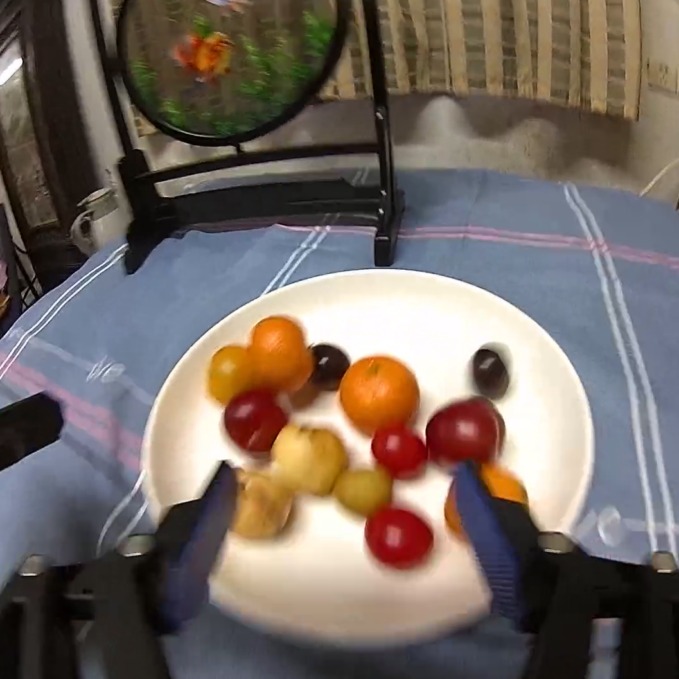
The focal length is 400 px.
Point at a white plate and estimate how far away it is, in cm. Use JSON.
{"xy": [316, 584], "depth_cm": 16.5}
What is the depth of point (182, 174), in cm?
42.3
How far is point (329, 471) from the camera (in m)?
0.186
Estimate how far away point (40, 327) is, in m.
0.374
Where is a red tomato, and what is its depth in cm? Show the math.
Pixel: (398, 448)
Opposite edges: (379, 430), (421, 471)
Size in the image = sqrt((421 - 379)^2 + (471 - 430)^2) = 59 px
Physical size: about 2.9 cm
Distance = focal length * physical size / size in the image = 400 * 2.9 / 59 = 19.7 cm
